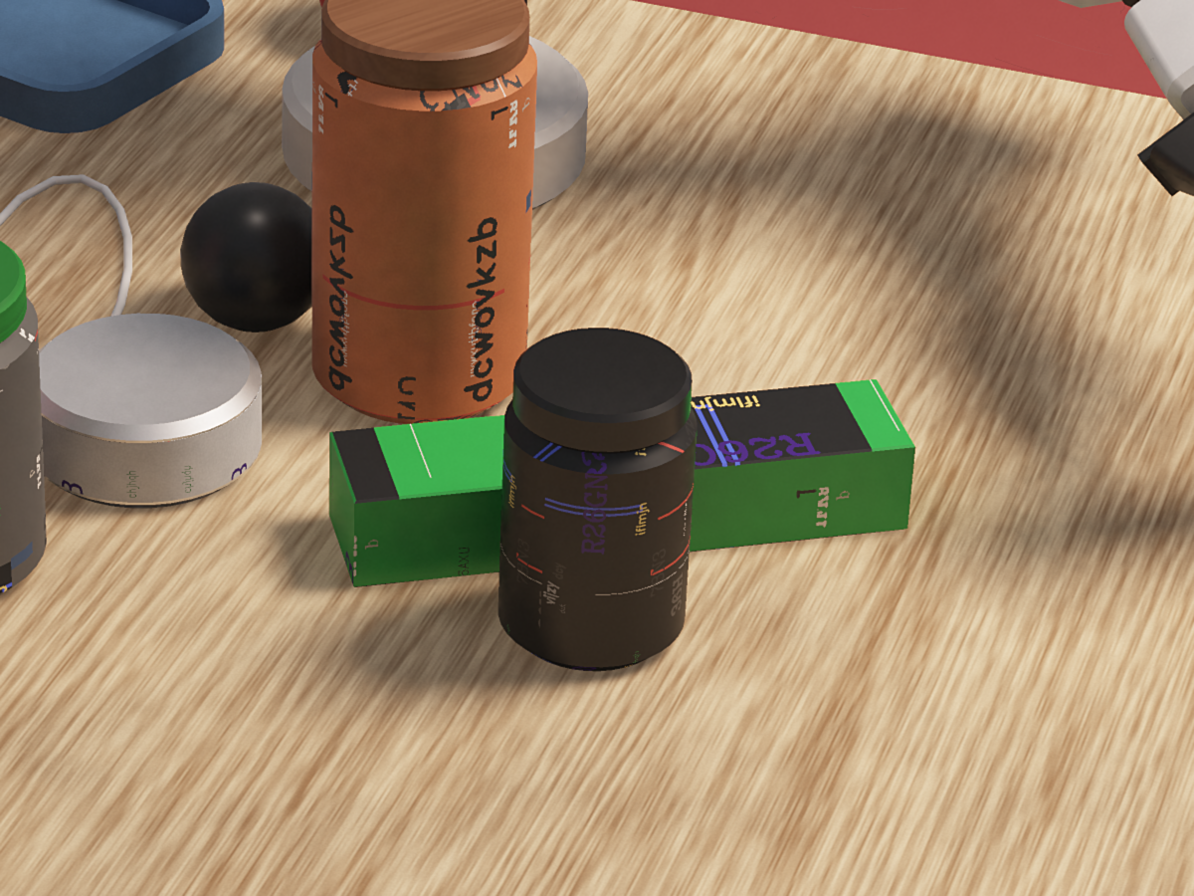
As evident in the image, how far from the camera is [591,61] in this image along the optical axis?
1.73 metres

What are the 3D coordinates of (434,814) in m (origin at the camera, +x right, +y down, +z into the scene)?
(-0.052, 0.117, 1.276)

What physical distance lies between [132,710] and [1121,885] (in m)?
0.33

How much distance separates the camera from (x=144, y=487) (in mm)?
1409

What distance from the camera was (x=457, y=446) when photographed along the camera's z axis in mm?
1394

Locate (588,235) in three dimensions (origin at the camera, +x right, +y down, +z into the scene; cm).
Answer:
(-0.3, -8.5, 159.7)

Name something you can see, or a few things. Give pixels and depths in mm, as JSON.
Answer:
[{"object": "box", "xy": [740, 480], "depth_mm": 1396}, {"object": "jar", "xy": [422, 204], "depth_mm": 1416}]

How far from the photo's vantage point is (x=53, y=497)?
142.2 cm

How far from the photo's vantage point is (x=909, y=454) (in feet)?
4.62

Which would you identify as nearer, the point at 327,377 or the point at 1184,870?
the point at 1184,870

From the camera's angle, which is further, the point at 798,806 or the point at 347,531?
the point at 347,531

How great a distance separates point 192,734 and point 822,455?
248 mm

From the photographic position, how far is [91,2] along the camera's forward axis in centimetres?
174.8

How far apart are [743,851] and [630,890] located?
4.2 centimetres

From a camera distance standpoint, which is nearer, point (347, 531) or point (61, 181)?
point (347, 531)

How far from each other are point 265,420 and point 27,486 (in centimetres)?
14.0

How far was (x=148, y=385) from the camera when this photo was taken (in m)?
1.42

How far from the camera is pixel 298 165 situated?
1.61 metres
